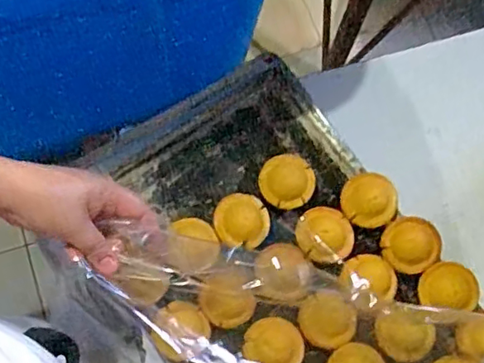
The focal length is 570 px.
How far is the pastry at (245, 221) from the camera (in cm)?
66.8
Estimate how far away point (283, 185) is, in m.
0.66
